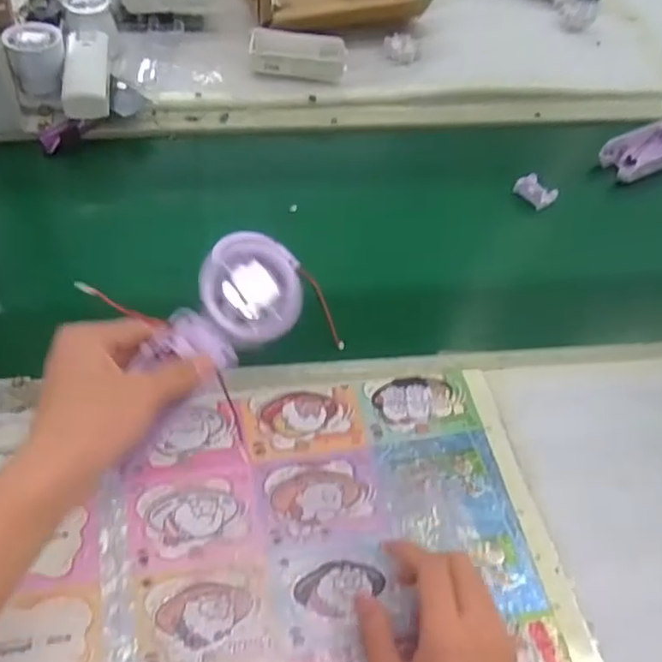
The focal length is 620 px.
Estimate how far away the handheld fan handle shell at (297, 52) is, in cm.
70.0
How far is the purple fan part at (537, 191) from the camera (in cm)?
63.9
